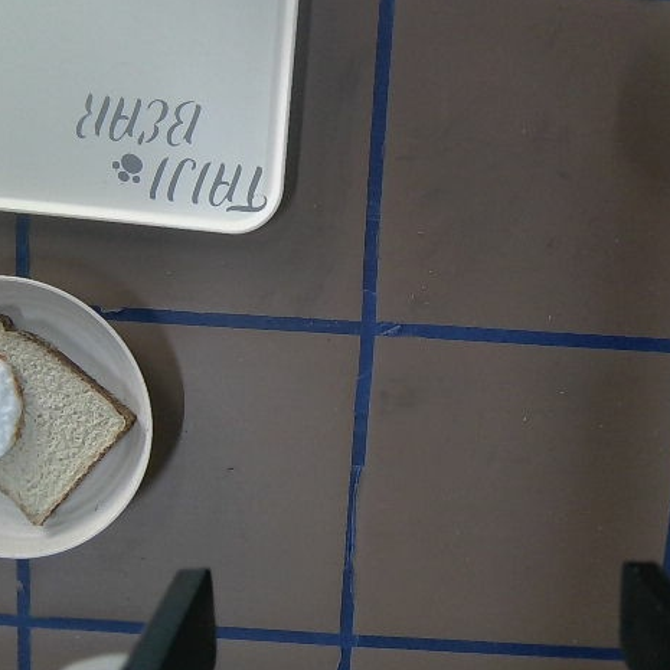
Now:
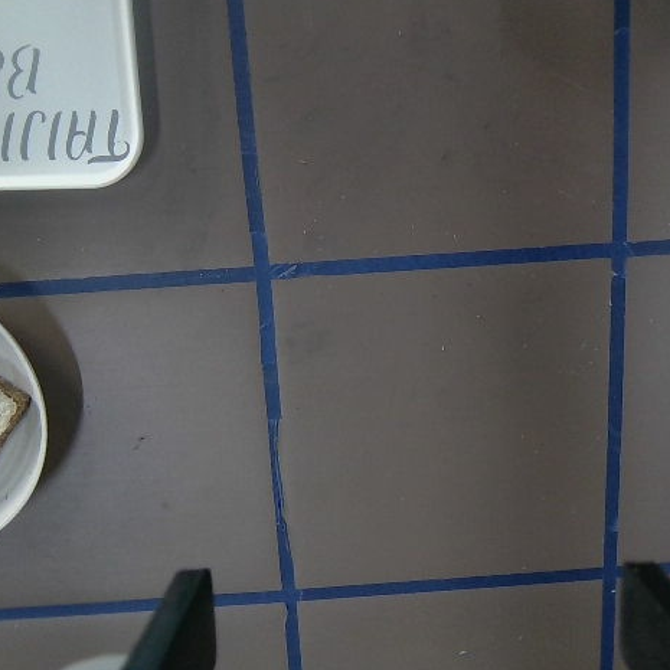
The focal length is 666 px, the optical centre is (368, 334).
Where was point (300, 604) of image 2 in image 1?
[355, 650]
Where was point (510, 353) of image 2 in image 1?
[587, 431]
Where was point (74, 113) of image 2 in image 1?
[222, 165]
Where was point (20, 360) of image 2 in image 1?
[135, 381]
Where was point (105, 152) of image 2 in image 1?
[244, 202]
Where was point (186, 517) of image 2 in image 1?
[259, 550]
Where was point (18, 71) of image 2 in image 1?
[178, 122]
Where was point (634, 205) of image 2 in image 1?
out of view
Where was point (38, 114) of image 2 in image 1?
[189, 162]
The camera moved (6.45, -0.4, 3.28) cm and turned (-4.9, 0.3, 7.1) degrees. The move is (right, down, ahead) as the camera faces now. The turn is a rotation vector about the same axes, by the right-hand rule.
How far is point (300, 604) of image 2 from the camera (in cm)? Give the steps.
Match in image 1: (355, 650)
Lens distortion: small
Corrected for the turn = (355, 650) rotated by (4.9, -0.3, -7.1) degrees = (386, 582)
Disparity in x = 386 - 300 = 86 px
Pixels from centre = 386 - 368 = 18 px
Depth = (focal length * move right - pixels from centre * move ahead) / disparity = (666 * 6.45 - 18 * 3.28) / 86 = (4295.7 - 59.04) / 86 = 4236.66 / 86 = 49.3 cm
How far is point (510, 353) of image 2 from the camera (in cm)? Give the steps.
Match in image 1: (587, 431)
Lens distortion: small
Corrected for the turn = (587, 431) rotated by (4.9, -0.3, -7.1) degrees = (588, 346)
Disparity in x = 588 - 510 = 78 px
Pixels from centre = 588 - 368 = 220 px
Depth = (focal length * move right - pixels from centre * move ahead) / disparity = (666 * 6.45 - 220 * 3.28) / 78 = (4295.7 - 721.6) / 78 = 3574.1 / 78 = 45.8 cm
